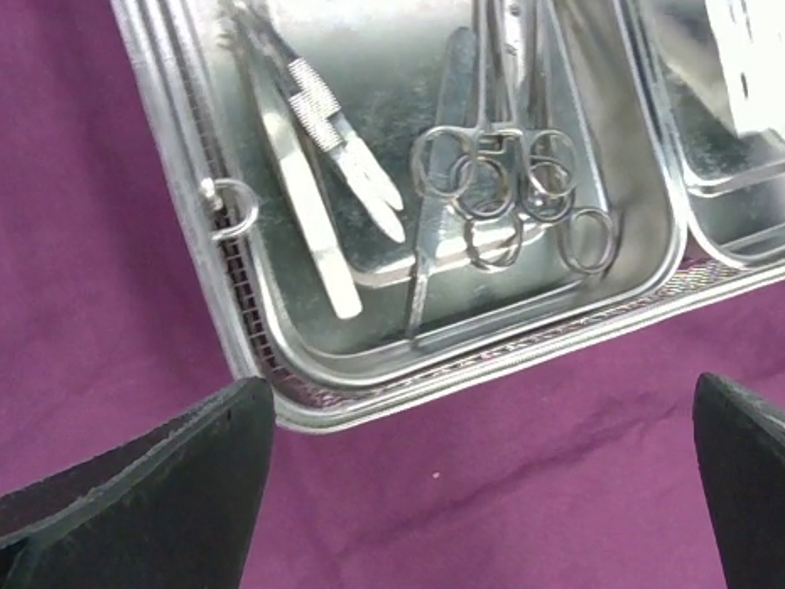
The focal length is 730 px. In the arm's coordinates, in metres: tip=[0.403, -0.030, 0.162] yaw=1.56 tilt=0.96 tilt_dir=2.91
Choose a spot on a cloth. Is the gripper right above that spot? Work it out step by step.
Cloth: at (485, 567)
Where the gripper would land: (397, 371)
Error right in the picture ≈ 0.047 m
Error up in the picture ≈ -0.086 m
Picture right, in the arm's axes = (cos(yaw), sin(yaw)) = (cos(1.56), sin(1.56)) = (0.011, 1.000)
Picture up, in the arm's axes = (-sin(yaw), cos(yaw)) = (-1.000, 0.011)
Move = error right · picture right + error up · picture up = 0.047 · (0.011, 1.000) + (-0.086) · (-1.000, 0.011) = (0.087, 0.046) m
Goal = tip + move = (0.403, -0.030) + (0.087, 0.046) = (0.490, 0.016) m
Length of the move = √(0.087² + 0.046²) = 0.098 m
Lined up (within 0.02 m)? 0.098 ≥ 0.02, so no
